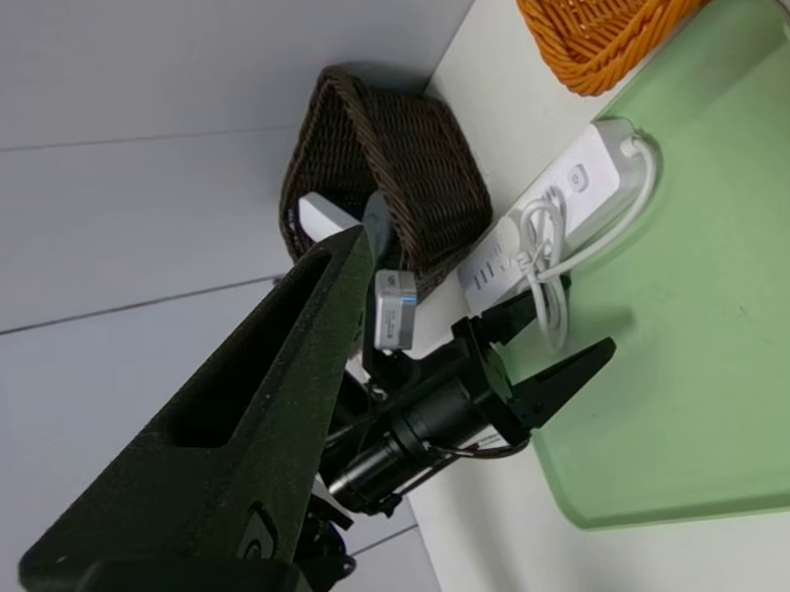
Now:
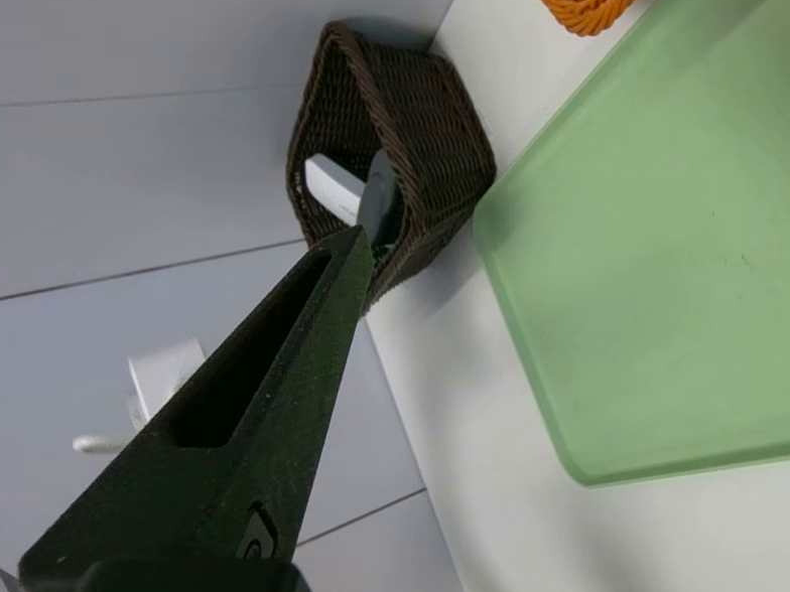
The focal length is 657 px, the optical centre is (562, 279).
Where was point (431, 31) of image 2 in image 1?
[427, 74]
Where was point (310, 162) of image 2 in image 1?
[304, 200]
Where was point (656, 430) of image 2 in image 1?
[655, 475]
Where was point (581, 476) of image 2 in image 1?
[578, 519]
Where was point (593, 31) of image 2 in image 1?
[595, 92]
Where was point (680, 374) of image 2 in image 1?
[679, 420]
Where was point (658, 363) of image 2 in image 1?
[657, 410]
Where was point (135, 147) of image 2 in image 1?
[128, 189]
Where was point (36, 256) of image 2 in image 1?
[24, 296]
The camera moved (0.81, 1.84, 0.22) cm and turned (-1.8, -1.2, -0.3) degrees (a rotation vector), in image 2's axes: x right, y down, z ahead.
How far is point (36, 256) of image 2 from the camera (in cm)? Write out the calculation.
Same point in image 1: (24, 296)
Lens distortion: small
With the camera's turn undone = (24, 296) rotated by (1.8, 1.2, 0.3) degrees = (47, 273)
Shift in y = 273 - 256 = 17 px
Pixels from centre = 273 - 279 = -6 px
Depth = (focal length × move down - pixels from centre × move ahead) / shift = (657 × 1.84 - (-6) × 0.22) / 17 = (1208.88 - (-1.32)) / 17 = 1210.2 / 17 = 71.2 cm
